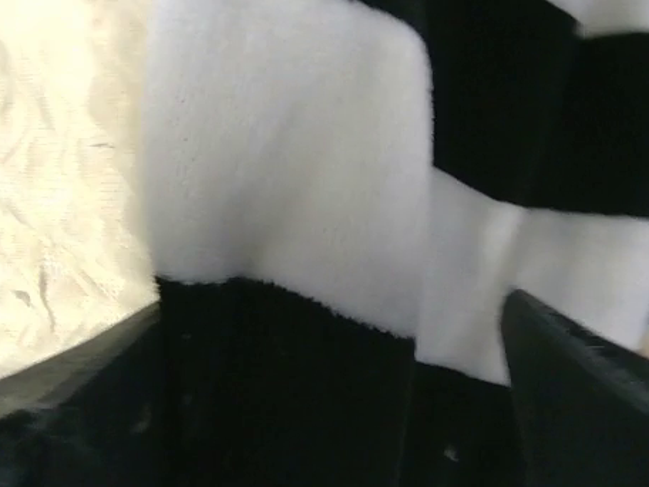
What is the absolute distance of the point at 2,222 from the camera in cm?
15.6

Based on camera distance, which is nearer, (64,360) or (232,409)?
(64,360)

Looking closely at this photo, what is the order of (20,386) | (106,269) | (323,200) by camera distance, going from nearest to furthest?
1. (20,386)
2. (323,200)
3. (106,269)

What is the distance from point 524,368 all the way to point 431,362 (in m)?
0.038

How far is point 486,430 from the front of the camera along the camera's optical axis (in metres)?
0.163

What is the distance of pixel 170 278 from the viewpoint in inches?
4.65

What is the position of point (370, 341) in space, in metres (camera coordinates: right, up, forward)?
(0.010, -0.020, 0.125)

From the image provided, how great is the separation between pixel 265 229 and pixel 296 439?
0.138 feet

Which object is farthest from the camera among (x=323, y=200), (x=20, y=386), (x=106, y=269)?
(x=106, y=269)

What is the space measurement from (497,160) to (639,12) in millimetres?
55

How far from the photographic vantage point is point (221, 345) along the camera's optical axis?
0.400ft

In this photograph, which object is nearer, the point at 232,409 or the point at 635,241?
the point at 232,409

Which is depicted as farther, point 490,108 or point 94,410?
point 490,108

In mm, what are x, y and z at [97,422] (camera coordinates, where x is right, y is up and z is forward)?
(-33, -26, 93)

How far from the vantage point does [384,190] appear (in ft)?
0.403

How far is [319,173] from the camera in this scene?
0.394 feet

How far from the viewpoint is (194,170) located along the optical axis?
0.114m

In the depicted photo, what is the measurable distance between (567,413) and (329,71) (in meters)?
0.075

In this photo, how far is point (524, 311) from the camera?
12.8 cm

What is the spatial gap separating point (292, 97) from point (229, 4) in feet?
0.065

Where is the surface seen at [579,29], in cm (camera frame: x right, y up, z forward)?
(7.0, 5.9, 16.4)

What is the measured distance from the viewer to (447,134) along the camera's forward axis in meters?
0.158
